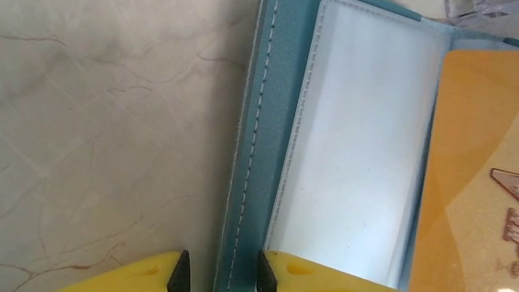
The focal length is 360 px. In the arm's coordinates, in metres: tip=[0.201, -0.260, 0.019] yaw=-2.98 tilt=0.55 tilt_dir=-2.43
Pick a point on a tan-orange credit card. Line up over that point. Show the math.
Tan-orange credit card: at (465, 272)
Going straight down, the gripper lands at: (223, 269)
Offset right in the image: about 0.076 m
Offset up in the image: about -0.012 m
Image right, in the arm's axes = (cos(yaw), sin(yaw)) = (cos(-2.98), sin(-2.98)) = (-0.987, -0.161)
Image up, in the arm's axes = (-sin(yaw), cos(yaw)) = (0.161, -0.987)
Move = offset right * image right + offset up * image up = 0.076 * (-0.987, -0.161) + (-0.012) * (0.161, -0.987) = (-0.077, 0.000) m
Target = tip + move = (0.201, -0.260) + (-0.077, 0.000) = (0.124, -0.260) m
Length of the move = sqrt((-0.077)^2 + 0.000^2) = 0.077 m
Already lined up (within 0.02 m)? 0.077 >= 0.02, so no
